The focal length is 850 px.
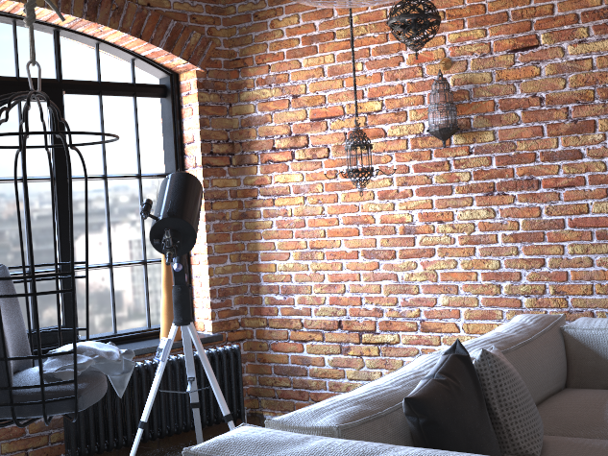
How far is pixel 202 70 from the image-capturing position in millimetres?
5145

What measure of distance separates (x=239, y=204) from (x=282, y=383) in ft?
3.69

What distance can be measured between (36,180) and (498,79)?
102 inches

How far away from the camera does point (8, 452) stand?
447cm

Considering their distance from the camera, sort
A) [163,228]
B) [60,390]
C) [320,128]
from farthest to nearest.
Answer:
1. [320,128]
2. [163,228]
3. [60,390]

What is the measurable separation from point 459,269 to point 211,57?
2014 mm

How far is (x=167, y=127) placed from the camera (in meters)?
5.36

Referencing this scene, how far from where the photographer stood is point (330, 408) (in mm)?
2519

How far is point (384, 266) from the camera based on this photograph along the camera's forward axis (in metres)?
4.75

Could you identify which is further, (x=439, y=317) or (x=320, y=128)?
(x=320, y=128)

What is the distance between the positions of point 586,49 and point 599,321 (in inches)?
51.7

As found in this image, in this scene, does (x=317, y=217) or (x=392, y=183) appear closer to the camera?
(x=392, y=183)

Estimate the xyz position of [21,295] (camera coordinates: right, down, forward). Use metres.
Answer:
(-0.91, 0.22, 2.83)

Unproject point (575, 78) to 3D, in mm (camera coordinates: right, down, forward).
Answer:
(1329, -734, 4070)

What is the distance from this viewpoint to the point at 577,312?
414 cm

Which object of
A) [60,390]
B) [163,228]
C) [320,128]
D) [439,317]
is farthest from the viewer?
[320,128]

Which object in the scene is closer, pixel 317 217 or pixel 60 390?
pixel 60 390

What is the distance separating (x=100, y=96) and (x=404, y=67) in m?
1.81

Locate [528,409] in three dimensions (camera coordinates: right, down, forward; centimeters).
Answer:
(74, 60, 276)

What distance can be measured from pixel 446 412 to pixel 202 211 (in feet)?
9.81

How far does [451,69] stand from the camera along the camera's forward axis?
4.45 metres

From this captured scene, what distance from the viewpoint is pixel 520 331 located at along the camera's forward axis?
145 inches

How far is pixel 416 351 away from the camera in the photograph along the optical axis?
466 centimetres
